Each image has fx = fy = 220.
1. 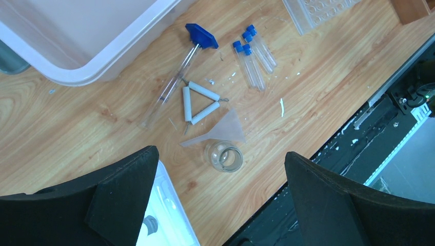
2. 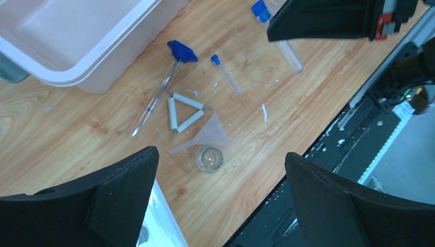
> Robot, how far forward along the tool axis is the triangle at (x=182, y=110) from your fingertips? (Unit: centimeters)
19 centimetres.
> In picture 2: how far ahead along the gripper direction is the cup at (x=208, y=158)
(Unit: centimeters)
11 centimetres.
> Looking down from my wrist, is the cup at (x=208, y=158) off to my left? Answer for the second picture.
Yes.
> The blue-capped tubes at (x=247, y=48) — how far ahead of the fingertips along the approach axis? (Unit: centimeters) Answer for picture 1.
26 centimetres.
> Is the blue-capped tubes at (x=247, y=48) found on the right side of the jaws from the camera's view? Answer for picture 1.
Yes.
